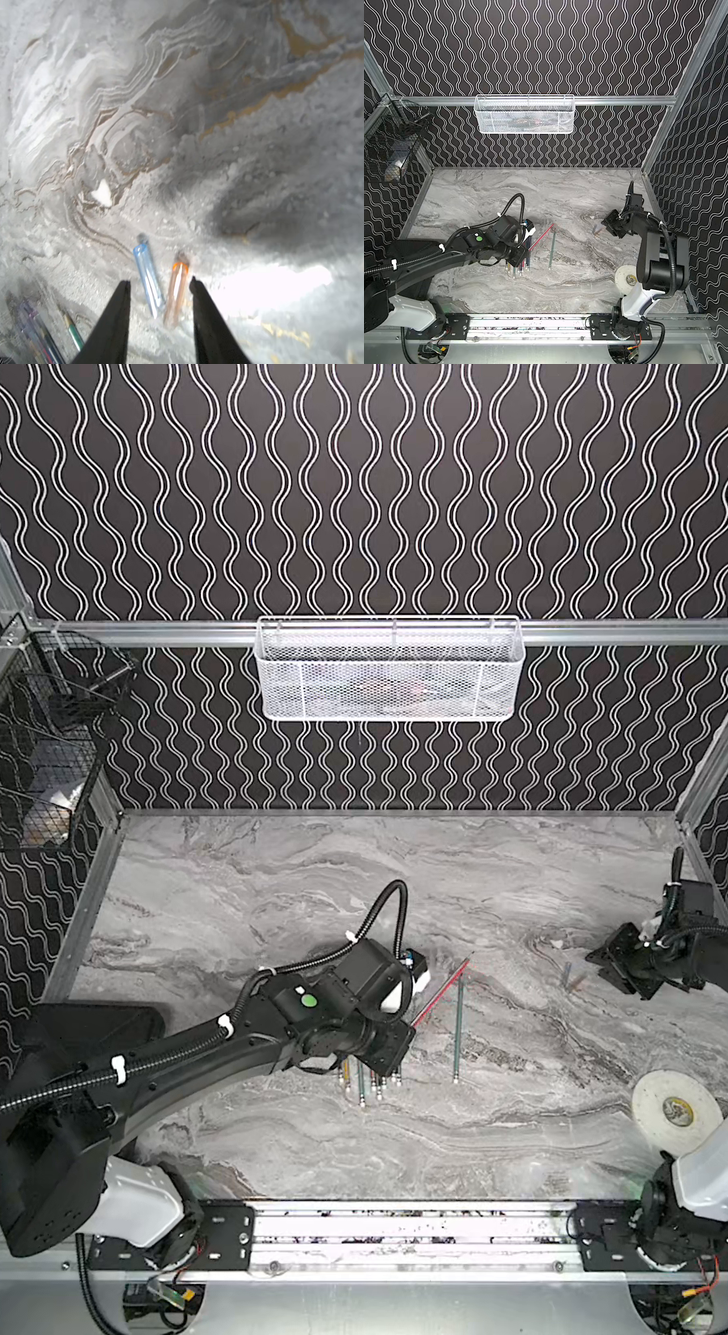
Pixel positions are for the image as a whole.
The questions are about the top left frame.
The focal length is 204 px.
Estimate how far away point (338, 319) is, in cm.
8.7
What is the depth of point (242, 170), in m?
0.092
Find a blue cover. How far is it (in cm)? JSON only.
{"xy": [148, 277], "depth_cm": 14.0}
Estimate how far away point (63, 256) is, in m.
0.210
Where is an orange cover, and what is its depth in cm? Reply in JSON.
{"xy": [176, 290], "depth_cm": 13.5}
